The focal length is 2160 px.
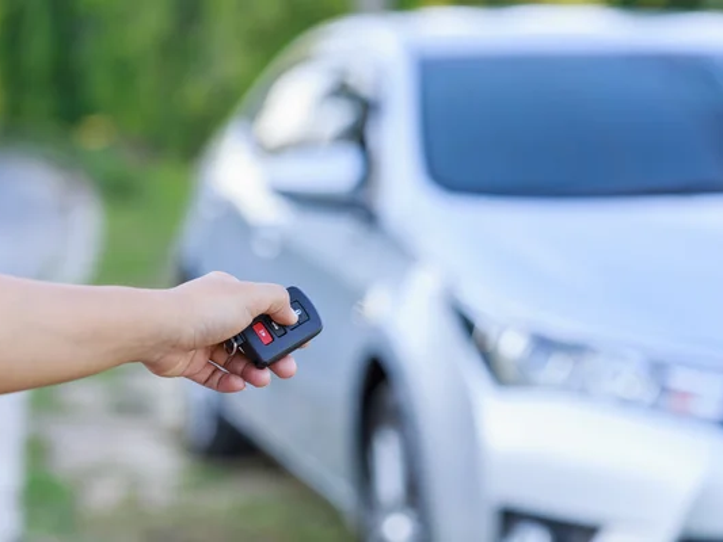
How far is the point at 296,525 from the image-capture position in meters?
7.02

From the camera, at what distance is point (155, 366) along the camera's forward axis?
2.74 m

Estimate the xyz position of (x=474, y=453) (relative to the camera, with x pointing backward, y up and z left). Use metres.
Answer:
(-4.75, -0.40, -0.25)

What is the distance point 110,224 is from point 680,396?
1614 cm

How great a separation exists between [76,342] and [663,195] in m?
3.60

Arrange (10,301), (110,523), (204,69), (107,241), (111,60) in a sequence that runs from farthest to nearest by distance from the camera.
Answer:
1. (111,60)
2. (204,69)
3. (107,241)
4. (110,523)
5. (10,301)

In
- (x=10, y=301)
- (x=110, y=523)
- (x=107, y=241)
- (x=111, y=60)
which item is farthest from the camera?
(x=111, y=60)

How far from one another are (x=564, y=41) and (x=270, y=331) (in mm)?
4035

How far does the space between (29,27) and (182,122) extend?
30.4ft

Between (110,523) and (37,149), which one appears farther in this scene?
(37,149)

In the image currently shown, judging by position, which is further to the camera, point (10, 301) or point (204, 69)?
point (204, 69)

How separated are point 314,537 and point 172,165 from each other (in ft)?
82.2

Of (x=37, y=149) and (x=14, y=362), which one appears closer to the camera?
(x=14, y=362)

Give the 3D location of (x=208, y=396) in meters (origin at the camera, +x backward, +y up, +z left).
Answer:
(-7.96, -0.46, 0.56)

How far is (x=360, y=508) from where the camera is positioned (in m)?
5.82

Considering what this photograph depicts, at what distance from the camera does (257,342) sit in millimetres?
2802

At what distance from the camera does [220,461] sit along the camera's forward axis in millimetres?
8117

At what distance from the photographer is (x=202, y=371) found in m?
2.95

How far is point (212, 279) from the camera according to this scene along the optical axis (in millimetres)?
2763

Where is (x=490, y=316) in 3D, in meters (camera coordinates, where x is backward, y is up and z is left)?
(-4.91, -0.10, -0.29)

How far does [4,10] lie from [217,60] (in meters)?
12.2

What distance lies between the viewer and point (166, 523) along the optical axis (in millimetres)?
7051

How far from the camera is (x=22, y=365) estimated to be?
94.7 inches
